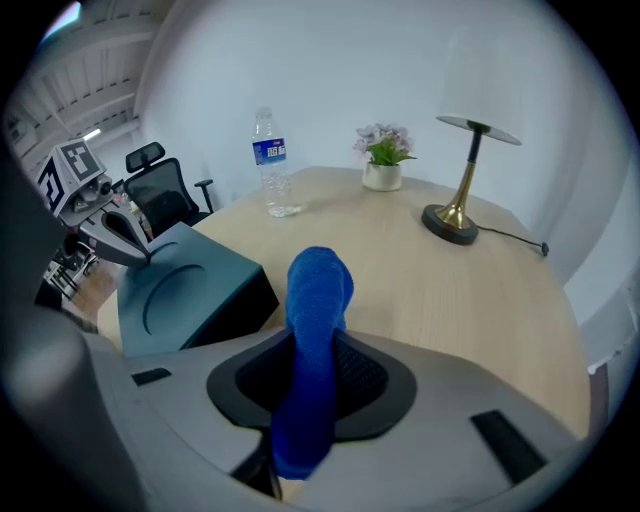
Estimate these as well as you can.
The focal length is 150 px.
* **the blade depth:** blade not visible
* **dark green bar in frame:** nope
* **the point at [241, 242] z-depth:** 0.281 meters
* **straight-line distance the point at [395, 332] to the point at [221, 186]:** 1.602 meters
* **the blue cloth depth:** 0.092 meters
